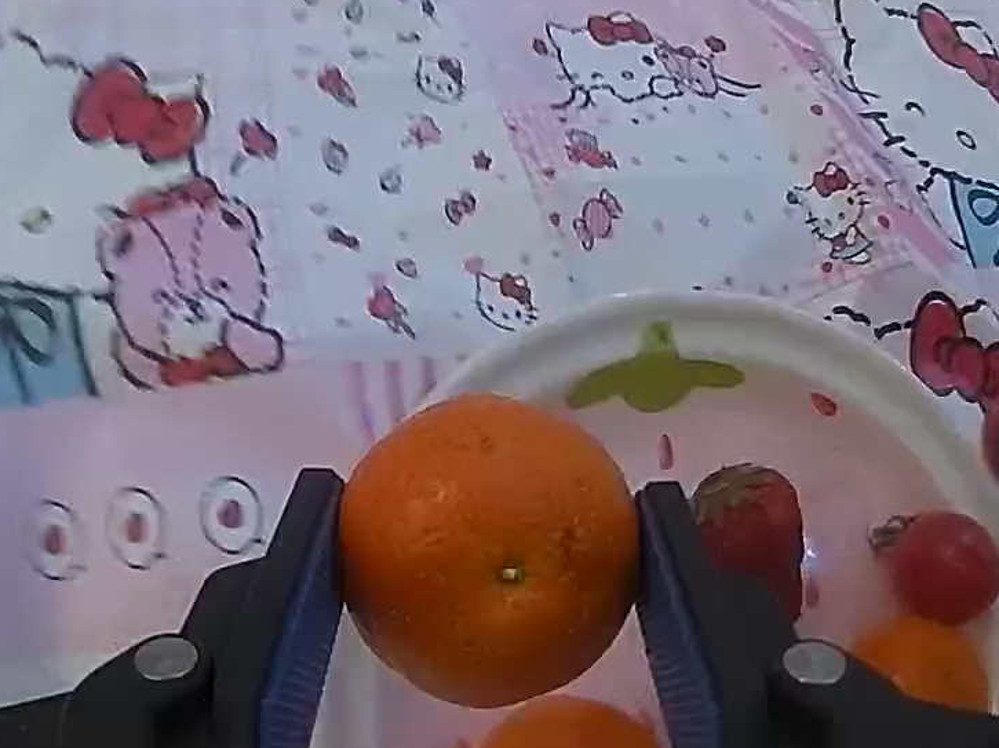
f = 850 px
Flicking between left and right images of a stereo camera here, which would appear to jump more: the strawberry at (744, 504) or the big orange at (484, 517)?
the big orange
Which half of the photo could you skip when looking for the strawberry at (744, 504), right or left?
left
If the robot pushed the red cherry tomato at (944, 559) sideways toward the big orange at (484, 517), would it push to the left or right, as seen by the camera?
left
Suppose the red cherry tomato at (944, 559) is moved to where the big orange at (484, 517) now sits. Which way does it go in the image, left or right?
left
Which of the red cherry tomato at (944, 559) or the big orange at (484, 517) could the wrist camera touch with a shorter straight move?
the big orange
